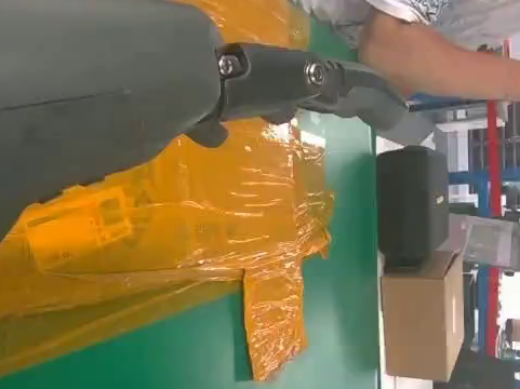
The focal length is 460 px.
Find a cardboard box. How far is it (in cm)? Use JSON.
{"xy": [421, 295], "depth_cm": 85.3}
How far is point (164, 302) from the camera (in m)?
0.360
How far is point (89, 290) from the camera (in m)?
0.291
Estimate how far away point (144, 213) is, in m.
0.333
